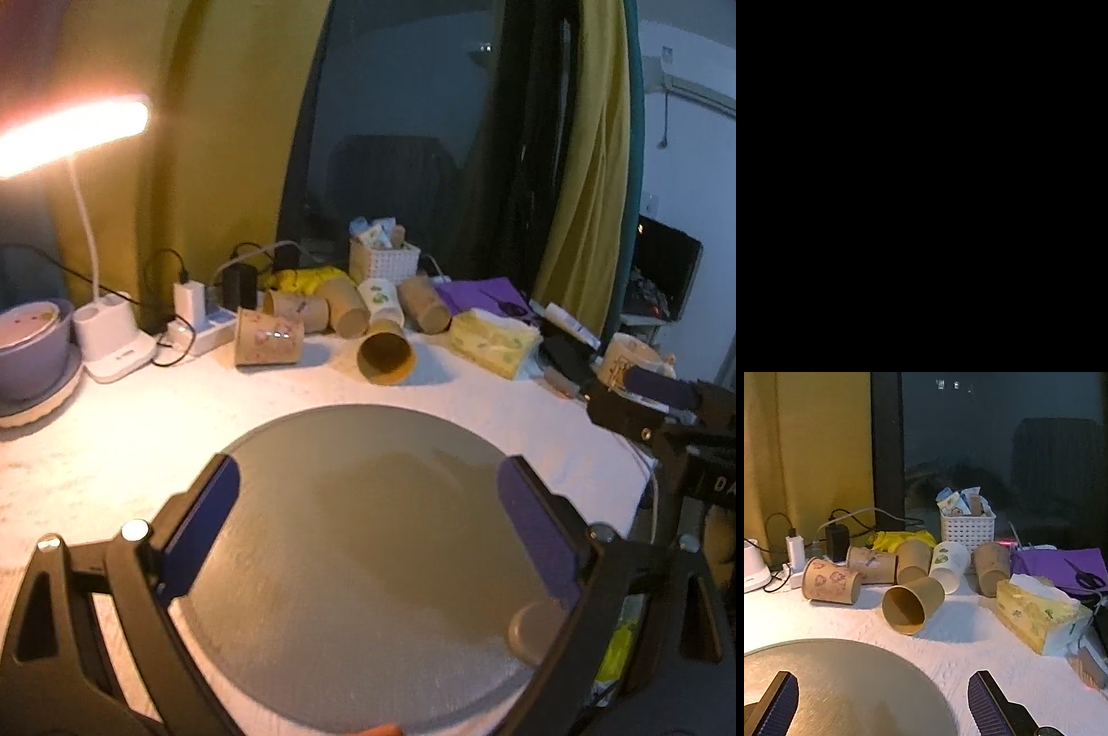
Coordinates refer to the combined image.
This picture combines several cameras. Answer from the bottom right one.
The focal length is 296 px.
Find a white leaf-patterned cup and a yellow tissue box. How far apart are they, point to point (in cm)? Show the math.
White leaf-patterned cup: pixel (949, 566), depth: about 47.3 cm
Yellow tissue box: pixel (1040, 614), depth: about 33.2 cm
Gap in the image plane: about 11.3 cm
Depth gap = 47.3 - 33.2 = 14.1 cm
Straight-line distance = sqrt(gap in the image plane^2 + depth gap^2) = sqrt(11.3^2 + 14.1^2) = 18.1 cm
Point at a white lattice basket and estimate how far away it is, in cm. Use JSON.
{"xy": [968, 528], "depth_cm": 51.7}
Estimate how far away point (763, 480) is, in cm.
51.4
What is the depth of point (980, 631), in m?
0.40
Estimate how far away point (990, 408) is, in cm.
59.6
